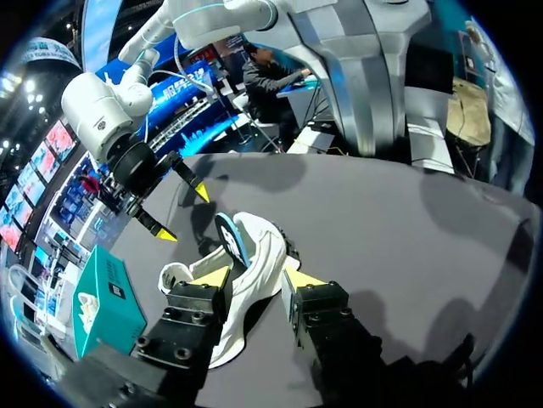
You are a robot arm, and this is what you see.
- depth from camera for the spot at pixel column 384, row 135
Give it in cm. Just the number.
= 55.4
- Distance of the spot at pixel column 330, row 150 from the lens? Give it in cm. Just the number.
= 79.2
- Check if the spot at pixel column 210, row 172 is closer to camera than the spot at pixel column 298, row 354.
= nope
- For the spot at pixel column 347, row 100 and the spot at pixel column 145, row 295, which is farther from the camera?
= spot at pixel column 347, row 100
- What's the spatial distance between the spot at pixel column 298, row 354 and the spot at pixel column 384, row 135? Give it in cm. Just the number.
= 73.6
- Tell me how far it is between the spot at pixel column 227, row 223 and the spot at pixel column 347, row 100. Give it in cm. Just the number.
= 61.0
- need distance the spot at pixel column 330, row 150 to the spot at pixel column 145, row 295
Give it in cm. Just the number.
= 92.2
